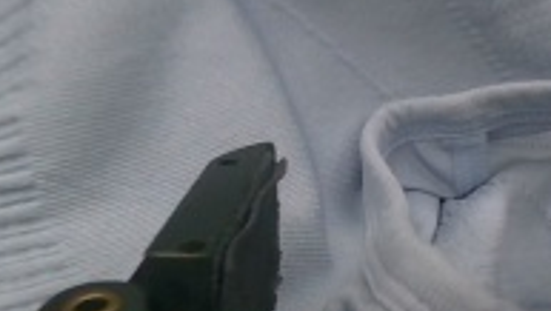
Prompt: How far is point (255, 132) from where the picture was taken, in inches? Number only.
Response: 6.7

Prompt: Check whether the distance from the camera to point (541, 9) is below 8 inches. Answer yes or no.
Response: Yes.

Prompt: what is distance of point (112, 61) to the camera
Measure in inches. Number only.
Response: 6.7

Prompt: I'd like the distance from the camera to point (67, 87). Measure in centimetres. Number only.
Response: 16.0

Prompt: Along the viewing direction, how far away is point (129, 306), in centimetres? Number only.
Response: 6.8

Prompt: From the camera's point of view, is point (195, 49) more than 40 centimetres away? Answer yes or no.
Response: No.

